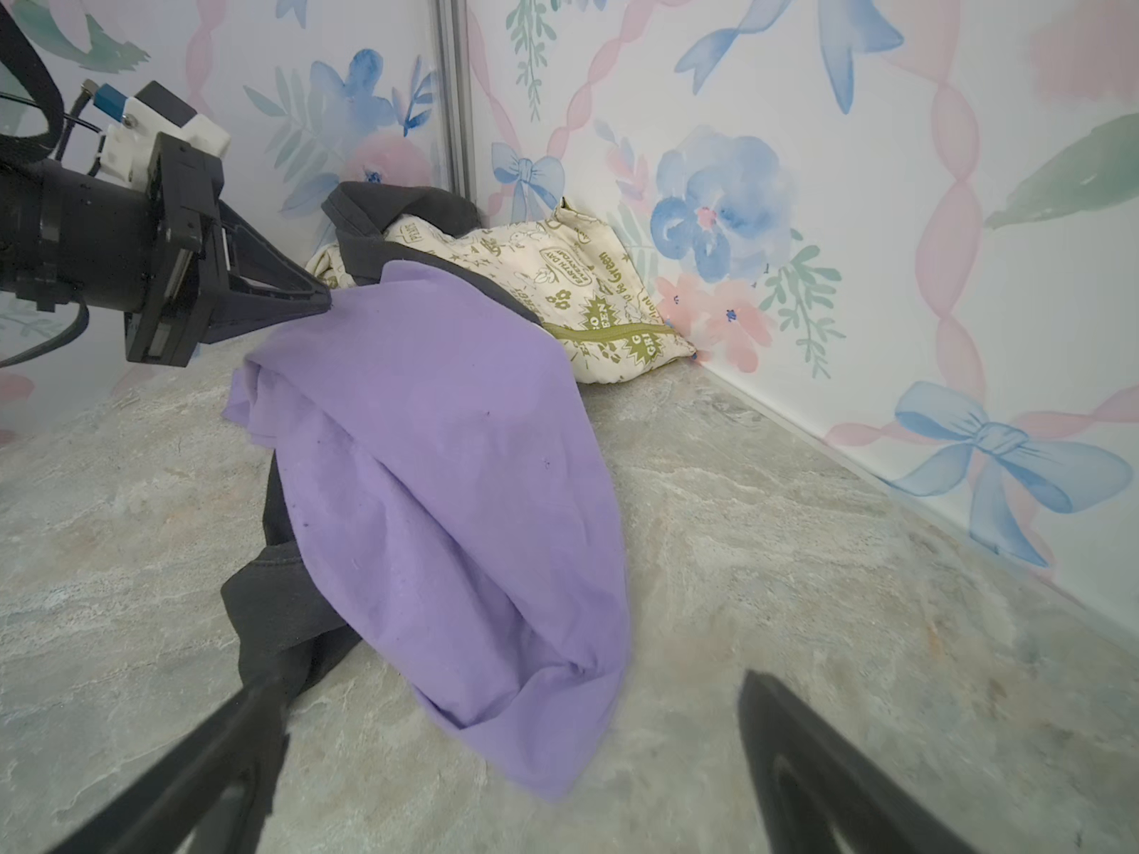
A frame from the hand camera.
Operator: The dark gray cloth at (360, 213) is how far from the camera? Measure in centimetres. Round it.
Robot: 51 cm
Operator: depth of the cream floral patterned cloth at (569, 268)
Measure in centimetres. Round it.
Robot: 56 cm
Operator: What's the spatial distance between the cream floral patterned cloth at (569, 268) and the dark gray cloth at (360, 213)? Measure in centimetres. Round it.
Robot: 24 cm
